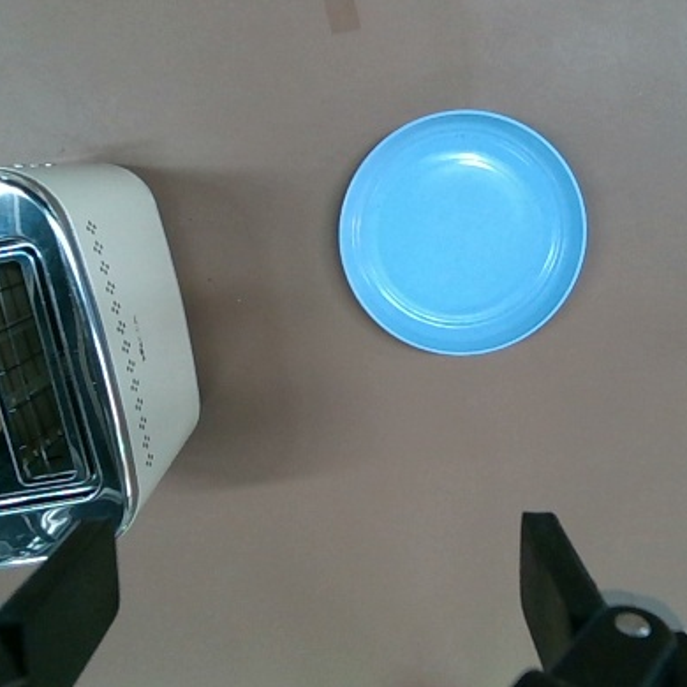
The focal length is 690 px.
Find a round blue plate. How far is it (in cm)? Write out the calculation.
Location: (464, 228)
Edge pixels: (339, 233), (585, 233)
Size in the image = 585 - 339 = 246 px
Real size: about 20.1 cm
Distance = focal length * real size / size in the image = 690 * 20.1 / 246 = 56.4 cm
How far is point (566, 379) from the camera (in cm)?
59.6
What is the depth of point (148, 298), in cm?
49.5
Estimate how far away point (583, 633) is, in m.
0.10
